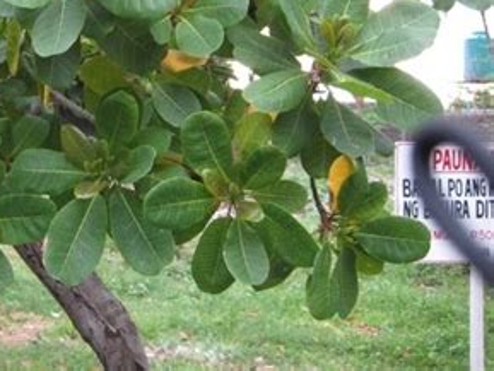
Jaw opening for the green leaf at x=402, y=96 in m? 0.07 m
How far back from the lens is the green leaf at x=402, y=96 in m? 2.73 m
